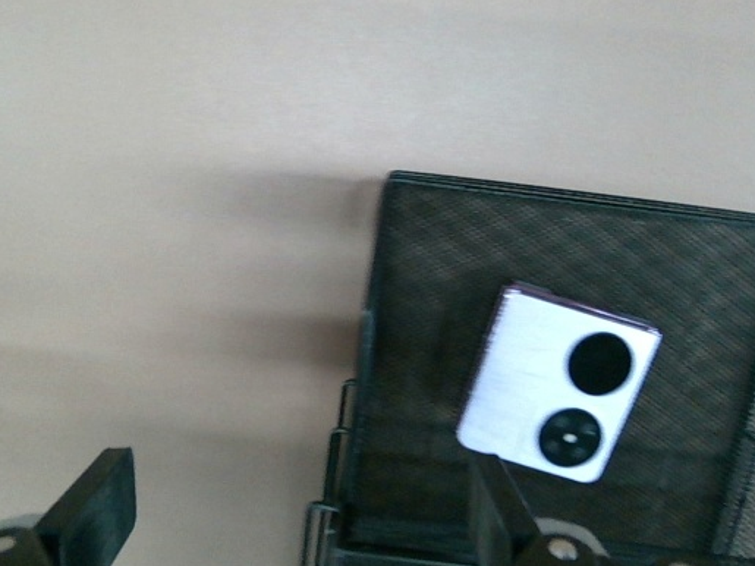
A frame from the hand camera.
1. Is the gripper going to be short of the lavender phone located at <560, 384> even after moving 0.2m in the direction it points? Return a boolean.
False
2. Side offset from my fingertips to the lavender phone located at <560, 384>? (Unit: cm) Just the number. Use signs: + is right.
12
